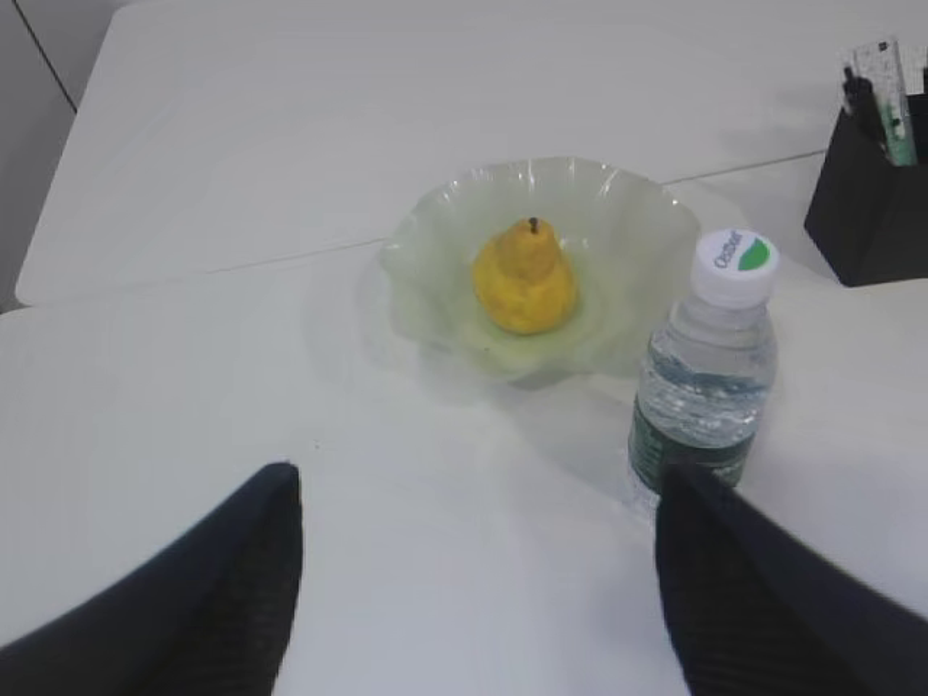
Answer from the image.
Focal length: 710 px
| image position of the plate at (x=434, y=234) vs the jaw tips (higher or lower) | higher |
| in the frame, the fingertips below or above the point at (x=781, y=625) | above |
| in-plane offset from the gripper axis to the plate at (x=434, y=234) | 3 centimeters left; 5 centimeters down |
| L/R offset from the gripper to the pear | 3 centimeters right |
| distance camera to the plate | 53 centimeters |
